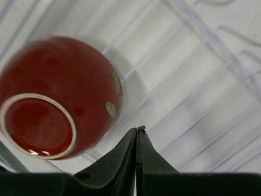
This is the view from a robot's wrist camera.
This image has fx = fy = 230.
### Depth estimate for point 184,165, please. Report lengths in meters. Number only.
0.286

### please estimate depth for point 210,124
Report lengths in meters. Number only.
0.262

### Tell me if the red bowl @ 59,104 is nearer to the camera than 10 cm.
Nope

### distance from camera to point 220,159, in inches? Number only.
11.0

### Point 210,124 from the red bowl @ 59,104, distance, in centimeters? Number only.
17.4

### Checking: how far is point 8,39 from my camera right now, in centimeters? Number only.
24.7

